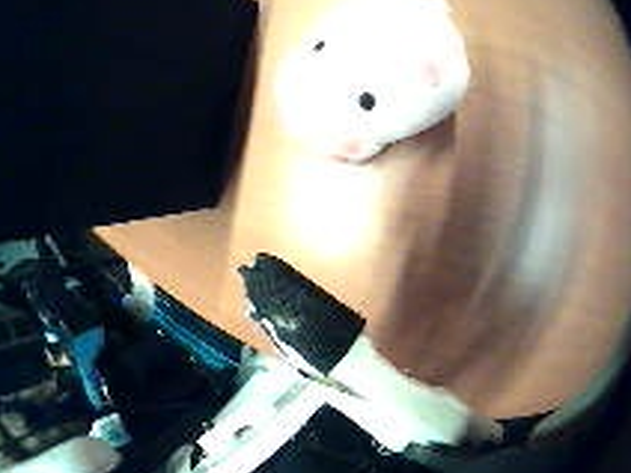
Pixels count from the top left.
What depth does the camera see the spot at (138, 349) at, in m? 0.426 metres.
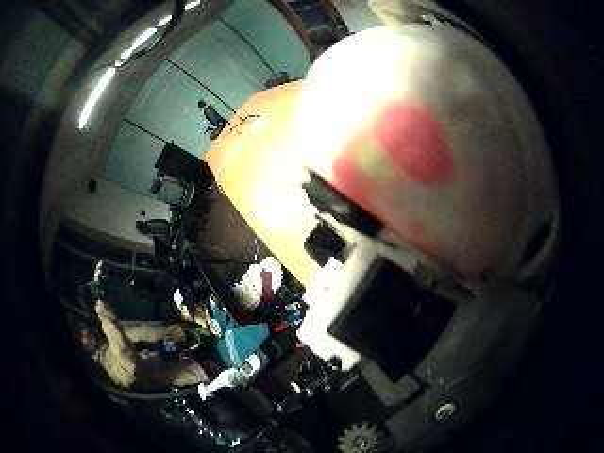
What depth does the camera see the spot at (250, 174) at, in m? 0.891 metres.
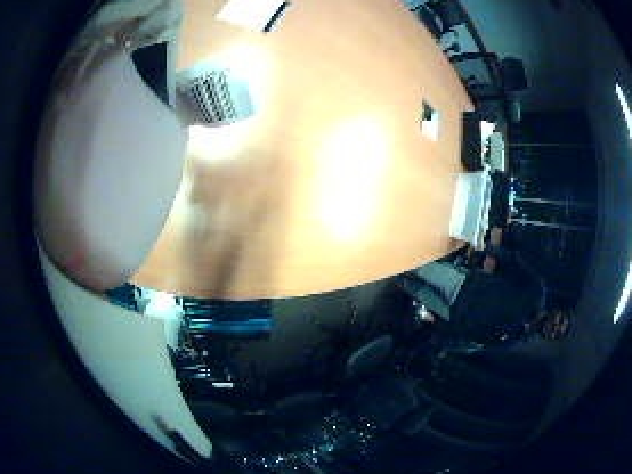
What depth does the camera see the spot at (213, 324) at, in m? 0.415 metres.
